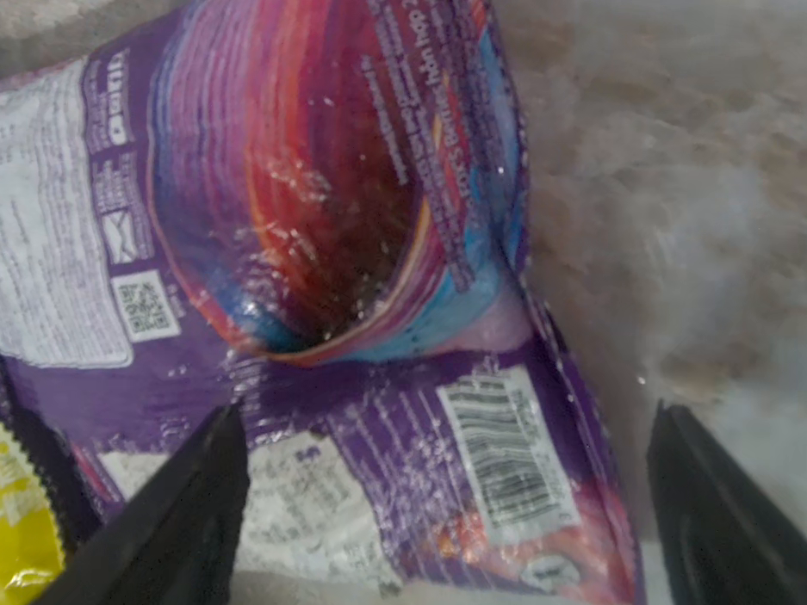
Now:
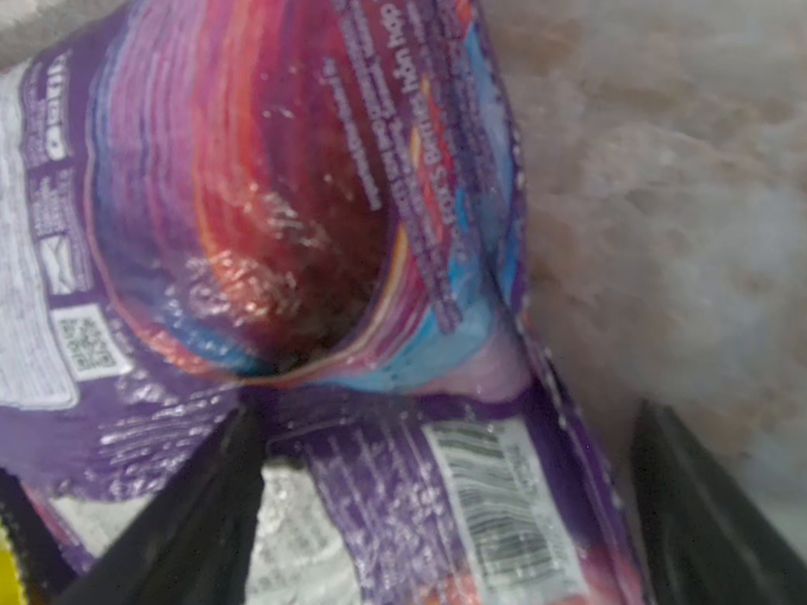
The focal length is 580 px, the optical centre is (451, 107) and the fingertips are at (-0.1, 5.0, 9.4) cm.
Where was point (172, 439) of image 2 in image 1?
[215, 397]
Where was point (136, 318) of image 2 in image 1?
[190, 284]
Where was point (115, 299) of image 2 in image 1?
[173, 265]
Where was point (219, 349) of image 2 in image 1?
[257, 319]
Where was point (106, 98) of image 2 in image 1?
[166, 90]
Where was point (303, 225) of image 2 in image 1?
[340, 198]
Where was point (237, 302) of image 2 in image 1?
[277, 271]
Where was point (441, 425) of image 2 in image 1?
[452, 382]
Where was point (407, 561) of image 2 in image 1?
[421, 504]
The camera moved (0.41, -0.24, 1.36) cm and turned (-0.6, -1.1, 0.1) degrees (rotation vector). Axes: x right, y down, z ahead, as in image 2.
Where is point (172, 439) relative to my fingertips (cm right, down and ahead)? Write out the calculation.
Same point in image 1: (215, 397)
Lens distortion: small
Corrected for the turn = (215, 397) rotated by (0.6, 1.1, -0.1) degrees = (230, 388)
Shift in x = 230 - 172 = 58 px
Pixels from centre = 230 - 451 = -221 px
Depth = (focal length * move right - pixels from centre * move ahead) / shift = (580 * 0.41 - (-221) * 1.36) / 58 = (237.8 - (-300.56)) / 58 = 538.36 / 58 = 9.3 cm
Right of the camera: about -4.4 cm
Down from the camera: about 5.0 cm
Offset = (right, down, depth) - fingertips = (-4.4, 5.0, 9.3) - (-0.1, 5.0, 9.4) = (-4.3, 0.0, -0.1) cm
Between the fingers? maybe
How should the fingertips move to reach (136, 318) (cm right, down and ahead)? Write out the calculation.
Same point in image 1: (190, 284)
Lens distortion: small
Corrected for the turn = (190, 284) rotated by (0.6, 1.1, -0.1) degrees = (204, 276)
Shift in x = 204 - 136 = 68 px
Pixels from centre = 204 - 451 = -247 px
Depth = (focal length * move right - pixels from centre * move ahead) / shift = (580 * 0.41 - (-247) * 1.36) / 68 = (237.8 - (-335.92)) / 68 = 573.72 / 68 = 8.4 cm
Right of the camera: about -4.6 cm
Down from the camera: about 2.9 cm
Offset = (right, down, depth) - fingertips = (-4.6, 2.9, 8.4) - (-0.1, 5.0, 9.4) = (-4.5, -2.1, -1.0) cm
Between the fingers? no
